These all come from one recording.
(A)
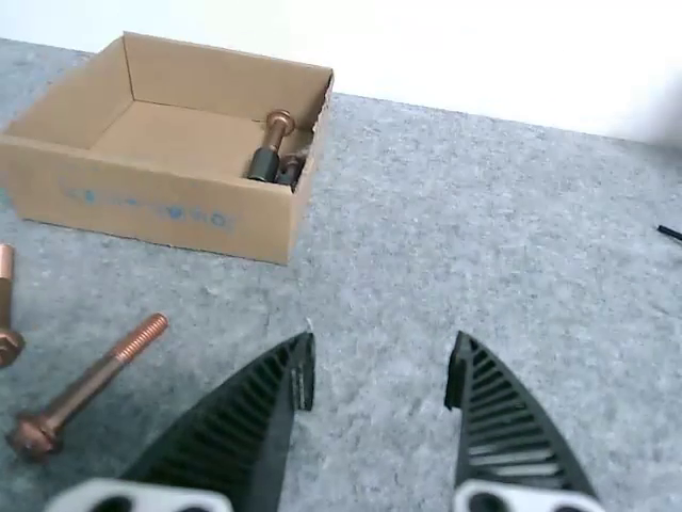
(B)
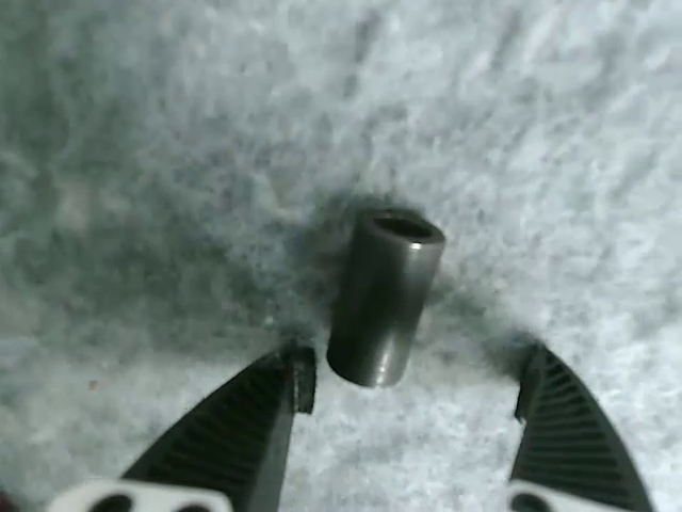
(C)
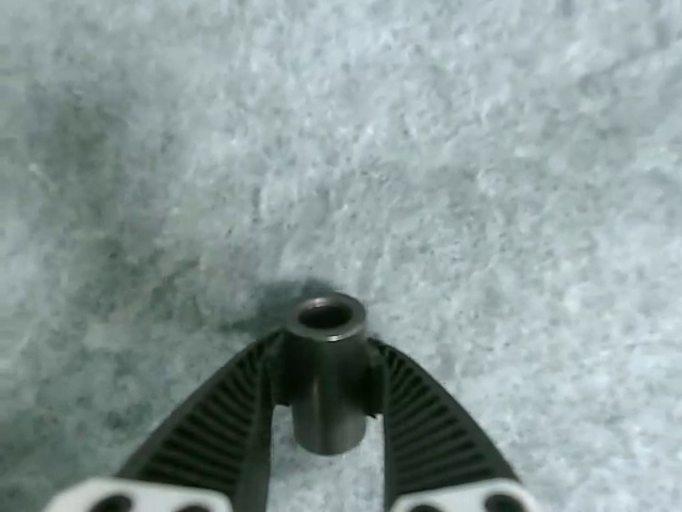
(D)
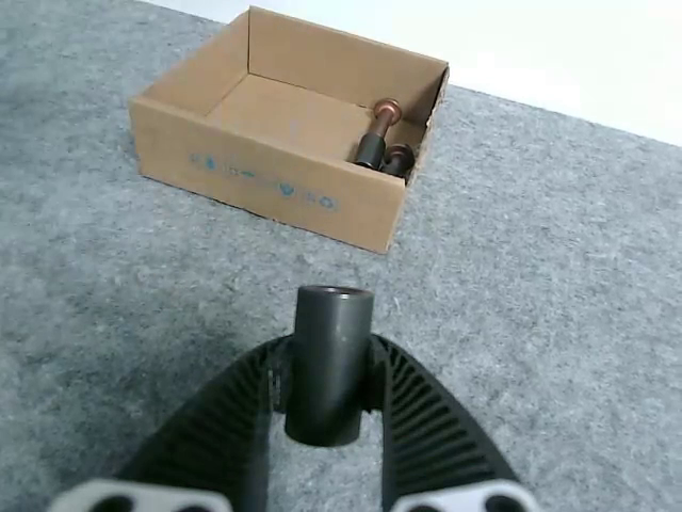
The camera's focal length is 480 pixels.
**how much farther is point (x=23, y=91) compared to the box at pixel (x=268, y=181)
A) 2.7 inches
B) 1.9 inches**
A)

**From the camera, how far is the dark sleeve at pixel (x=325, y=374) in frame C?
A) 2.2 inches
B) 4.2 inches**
B)

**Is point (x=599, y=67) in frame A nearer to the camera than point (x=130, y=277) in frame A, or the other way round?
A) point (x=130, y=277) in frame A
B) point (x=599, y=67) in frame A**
A)

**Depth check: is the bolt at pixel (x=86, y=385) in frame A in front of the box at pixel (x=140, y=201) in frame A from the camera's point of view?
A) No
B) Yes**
B)

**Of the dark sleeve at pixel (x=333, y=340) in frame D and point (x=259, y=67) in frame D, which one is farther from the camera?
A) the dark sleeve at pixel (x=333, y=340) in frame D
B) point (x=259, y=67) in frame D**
B)

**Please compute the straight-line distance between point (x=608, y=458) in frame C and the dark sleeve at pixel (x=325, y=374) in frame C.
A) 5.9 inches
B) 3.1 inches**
B)

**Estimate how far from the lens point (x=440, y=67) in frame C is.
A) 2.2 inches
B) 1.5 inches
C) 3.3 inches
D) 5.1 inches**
D)

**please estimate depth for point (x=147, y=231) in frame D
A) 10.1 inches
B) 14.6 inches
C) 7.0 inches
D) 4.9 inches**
A)

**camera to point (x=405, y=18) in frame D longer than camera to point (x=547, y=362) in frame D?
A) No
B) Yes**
B)

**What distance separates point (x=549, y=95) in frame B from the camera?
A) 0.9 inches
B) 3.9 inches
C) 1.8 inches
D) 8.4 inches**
B)

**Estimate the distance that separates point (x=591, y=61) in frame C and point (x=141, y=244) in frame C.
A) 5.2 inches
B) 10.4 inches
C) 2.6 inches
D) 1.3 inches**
A)

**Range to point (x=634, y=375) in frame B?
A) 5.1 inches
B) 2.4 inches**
A)

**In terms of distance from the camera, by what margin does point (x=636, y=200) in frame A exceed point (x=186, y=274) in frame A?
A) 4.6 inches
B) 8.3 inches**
A)

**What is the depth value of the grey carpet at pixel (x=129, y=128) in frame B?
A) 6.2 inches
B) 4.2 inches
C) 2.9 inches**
B)

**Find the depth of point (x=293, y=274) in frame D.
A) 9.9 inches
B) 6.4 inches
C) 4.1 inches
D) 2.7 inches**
A)

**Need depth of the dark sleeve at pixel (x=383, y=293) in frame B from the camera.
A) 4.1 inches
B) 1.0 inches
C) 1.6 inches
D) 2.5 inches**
A)

